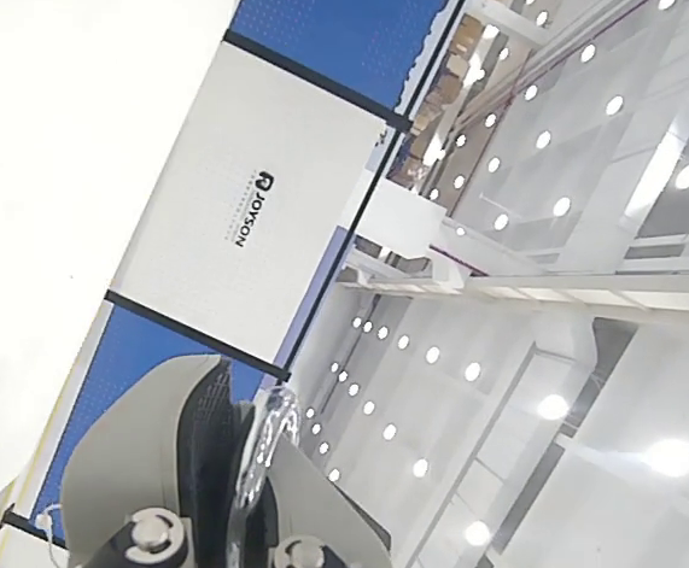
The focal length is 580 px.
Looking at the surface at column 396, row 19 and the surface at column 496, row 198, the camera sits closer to the surface at column 396, row 19.
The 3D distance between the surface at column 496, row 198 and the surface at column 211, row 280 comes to four hundred ninety-three centimetres.
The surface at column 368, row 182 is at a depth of three hundred ten centimetres.
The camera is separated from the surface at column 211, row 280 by three hundred eight centimetres.
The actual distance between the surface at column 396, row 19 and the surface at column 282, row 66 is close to fifty-six centimetres.
